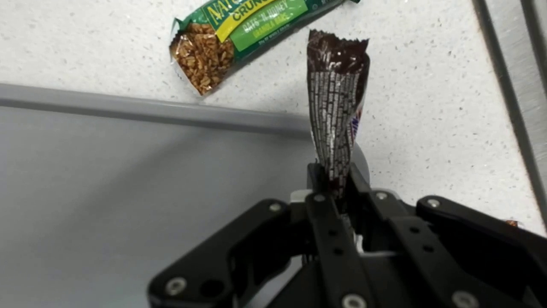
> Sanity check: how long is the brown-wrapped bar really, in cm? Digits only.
7.3
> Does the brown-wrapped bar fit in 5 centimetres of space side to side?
yes
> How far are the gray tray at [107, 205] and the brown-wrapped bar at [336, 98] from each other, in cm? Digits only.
23.0
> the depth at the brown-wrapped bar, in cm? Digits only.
13.7
